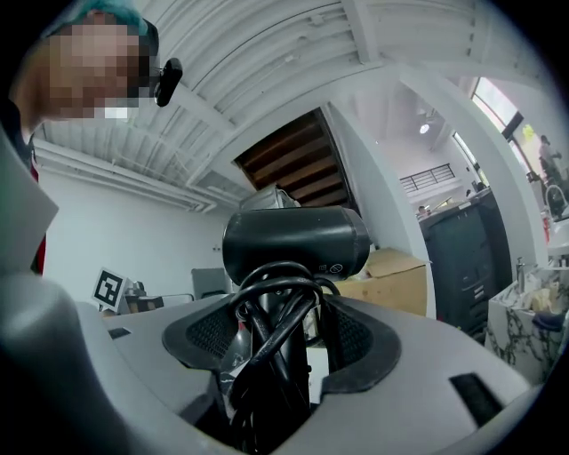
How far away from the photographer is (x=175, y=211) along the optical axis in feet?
6.546

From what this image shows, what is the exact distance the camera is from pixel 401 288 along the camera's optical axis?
1.410 ft

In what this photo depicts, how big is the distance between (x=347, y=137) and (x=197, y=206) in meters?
2.565

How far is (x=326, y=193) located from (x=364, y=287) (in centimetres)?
178.9

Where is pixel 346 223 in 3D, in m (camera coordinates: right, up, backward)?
(0.053, 0.003, -0.108)

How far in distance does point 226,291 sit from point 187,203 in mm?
1750

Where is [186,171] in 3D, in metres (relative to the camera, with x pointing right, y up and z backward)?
(-1.537, 0.892, -1.762)

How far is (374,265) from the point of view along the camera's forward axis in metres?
0.634

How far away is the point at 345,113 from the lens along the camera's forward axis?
94.3 cm

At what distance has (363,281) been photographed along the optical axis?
1.691 ft

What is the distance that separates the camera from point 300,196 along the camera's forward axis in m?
2.032

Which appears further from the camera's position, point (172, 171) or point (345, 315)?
point (172, 171)

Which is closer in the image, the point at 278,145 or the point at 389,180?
the point at 389,180

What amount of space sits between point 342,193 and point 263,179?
4.034ft

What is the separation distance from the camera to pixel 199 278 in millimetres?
1895

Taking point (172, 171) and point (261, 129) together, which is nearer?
point (261, 129)

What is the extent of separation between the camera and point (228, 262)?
4.01 inches

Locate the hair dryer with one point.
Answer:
(298, 240)
